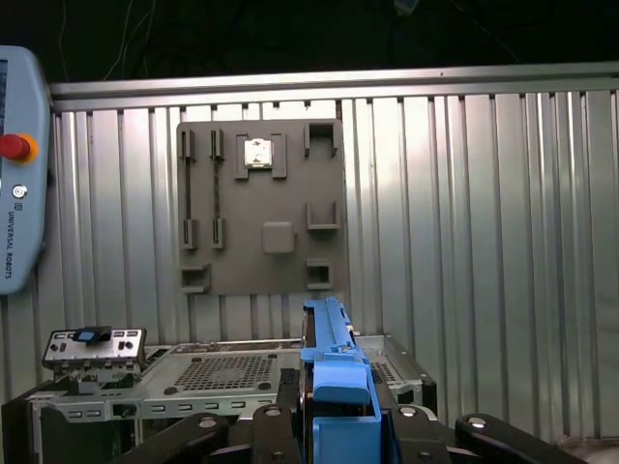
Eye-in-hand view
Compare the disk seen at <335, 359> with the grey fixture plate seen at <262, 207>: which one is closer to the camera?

The disk.

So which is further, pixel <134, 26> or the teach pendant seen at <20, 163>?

Pixel <134, 26>.

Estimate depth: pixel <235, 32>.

131.0 cm.

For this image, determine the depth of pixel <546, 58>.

135.1 cm.

